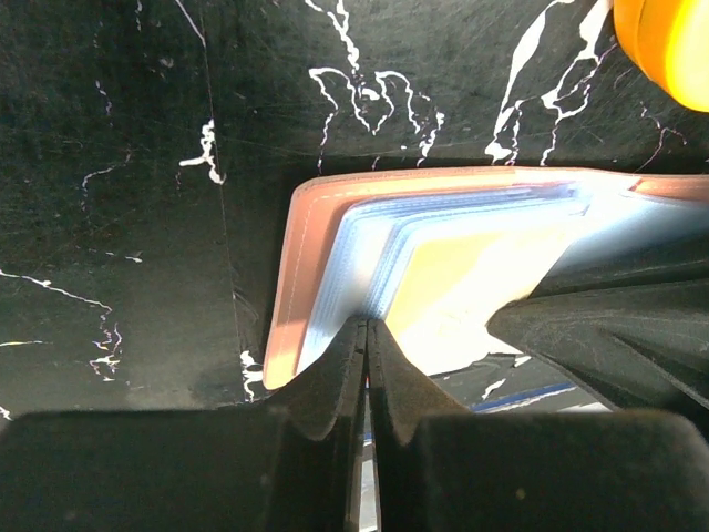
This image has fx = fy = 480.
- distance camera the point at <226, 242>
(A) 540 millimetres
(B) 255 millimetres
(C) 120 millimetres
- C
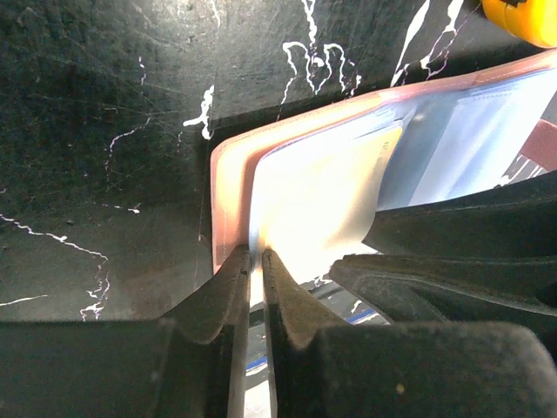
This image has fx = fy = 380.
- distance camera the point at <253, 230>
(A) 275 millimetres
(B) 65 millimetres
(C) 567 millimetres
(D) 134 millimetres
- D
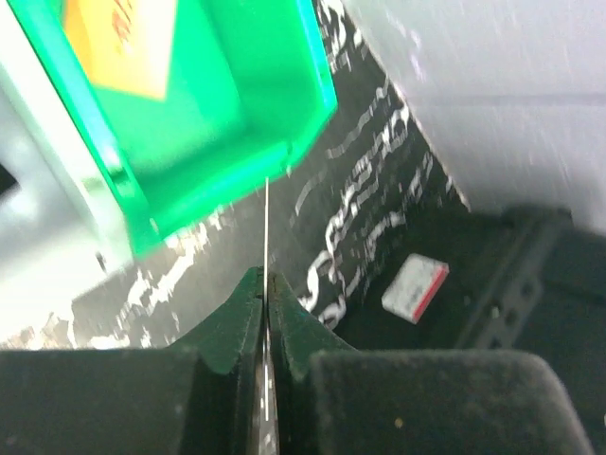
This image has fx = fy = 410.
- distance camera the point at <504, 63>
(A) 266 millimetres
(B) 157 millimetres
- A
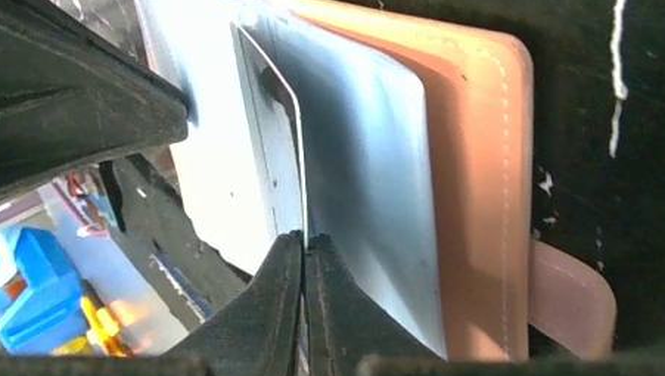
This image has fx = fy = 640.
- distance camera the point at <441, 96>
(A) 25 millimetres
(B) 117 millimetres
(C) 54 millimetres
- B
